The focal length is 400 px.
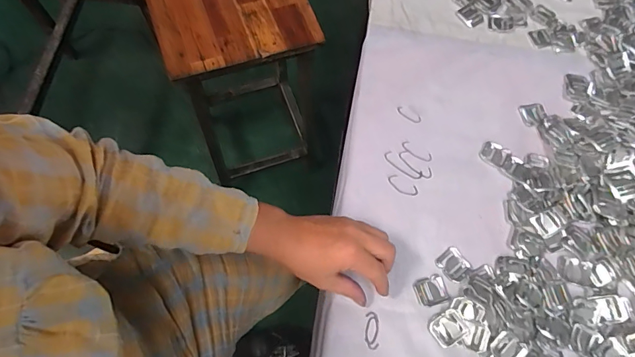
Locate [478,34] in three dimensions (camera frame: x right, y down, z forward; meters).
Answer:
(0.235, -0.210, 0.591)

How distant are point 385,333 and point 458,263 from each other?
0.115 metres

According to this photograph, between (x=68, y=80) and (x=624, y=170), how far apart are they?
1.625 m

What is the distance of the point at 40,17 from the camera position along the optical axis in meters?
1.240

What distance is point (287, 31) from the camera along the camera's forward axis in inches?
30.48

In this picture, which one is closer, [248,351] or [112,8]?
[248,351]

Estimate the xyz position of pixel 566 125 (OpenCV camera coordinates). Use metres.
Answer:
(0.327, -0.070, 0.532)

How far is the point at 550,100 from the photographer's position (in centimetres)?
54.6

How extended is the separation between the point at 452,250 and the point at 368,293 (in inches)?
4.34

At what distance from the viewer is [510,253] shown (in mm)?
467

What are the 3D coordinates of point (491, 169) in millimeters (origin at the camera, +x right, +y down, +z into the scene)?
(218, -11, 509)

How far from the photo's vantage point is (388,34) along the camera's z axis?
584 mm

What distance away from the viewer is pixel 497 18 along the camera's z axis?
0.596 metres

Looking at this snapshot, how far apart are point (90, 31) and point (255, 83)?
64.7cm

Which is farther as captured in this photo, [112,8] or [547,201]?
[112,8]

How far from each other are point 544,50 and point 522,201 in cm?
24.6

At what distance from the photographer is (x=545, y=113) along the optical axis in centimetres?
53.6

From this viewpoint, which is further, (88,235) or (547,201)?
(547,201)

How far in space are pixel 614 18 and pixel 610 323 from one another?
0.441m

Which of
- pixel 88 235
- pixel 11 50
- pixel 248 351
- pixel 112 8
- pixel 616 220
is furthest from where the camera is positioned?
pixel 11 50

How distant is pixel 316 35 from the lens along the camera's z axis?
77.2 centimetres

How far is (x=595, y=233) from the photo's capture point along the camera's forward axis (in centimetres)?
47.6

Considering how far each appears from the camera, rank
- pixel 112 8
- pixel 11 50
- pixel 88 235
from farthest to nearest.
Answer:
pixel 11 50 > pixel 112 8 > pixel 88 235
